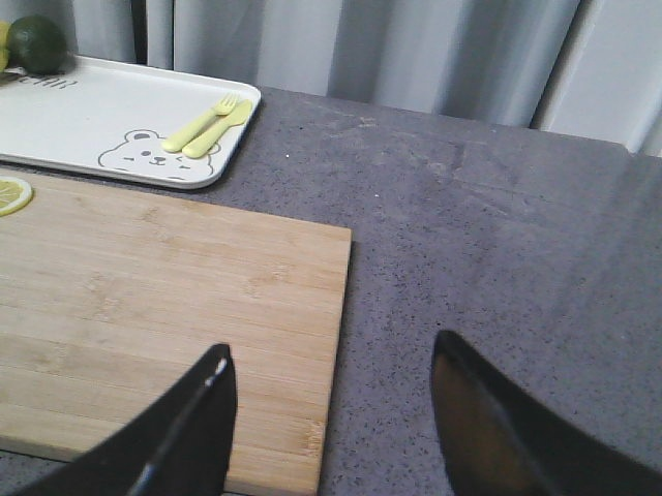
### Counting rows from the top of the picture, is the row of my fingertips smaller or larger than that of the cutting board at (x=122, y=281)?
larger

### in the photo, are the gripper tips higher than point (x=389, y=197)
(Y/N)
N

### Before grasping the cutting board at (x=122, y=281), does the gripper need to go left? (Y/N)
Y

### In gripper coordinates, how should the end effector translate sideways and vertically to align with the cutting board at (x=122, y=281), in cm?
left 15.4 / down 9.1

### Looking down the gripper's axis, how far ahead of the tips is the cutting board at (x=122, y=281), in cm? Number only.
23.8

